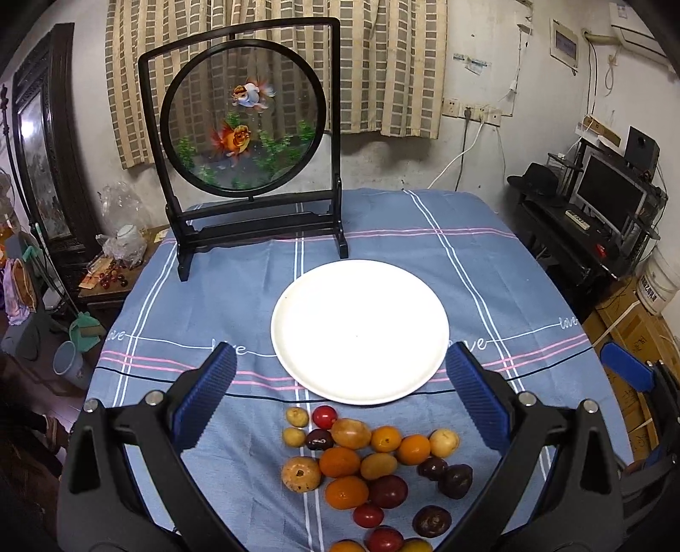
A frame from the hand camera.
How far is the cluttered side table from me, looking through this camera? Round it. 0.86 meters.
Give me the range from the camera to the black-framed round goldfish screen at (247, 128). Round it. 0.39 meters.
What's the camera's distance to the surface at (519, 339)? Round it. 0.35 meters.
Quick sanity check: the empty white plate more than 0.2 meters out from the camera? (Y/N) Y.
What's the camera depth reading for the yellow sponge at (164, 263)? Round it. This image doesn't seem to have a yellow sponge in it.
